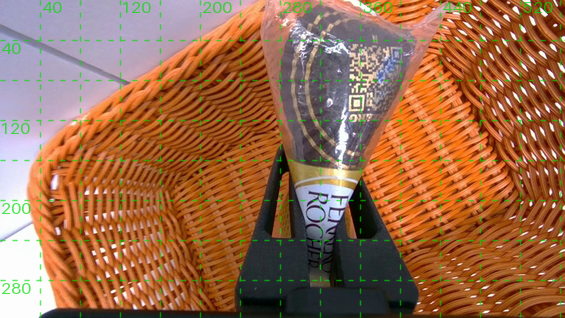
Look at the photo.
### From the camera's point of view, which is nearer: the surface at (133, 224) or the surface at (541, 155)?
the surface at (541, 155)

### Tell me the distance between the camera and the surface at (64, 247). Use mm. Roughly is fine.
162 mm

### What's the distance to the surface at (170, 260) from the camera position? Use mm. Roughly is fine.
208 mm

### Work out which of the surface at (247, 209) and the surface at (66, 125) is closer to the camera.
the surface at (66, 125)

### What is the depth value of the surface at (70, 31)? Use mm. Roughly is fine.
117 mm

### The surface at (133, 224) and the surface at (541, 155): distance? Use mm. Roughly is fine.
253 mm

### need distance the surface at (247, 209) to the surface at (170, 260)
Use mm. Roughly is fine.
67 mm

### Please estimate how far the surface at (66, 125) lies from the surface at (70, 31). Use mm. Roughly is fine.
70 mm

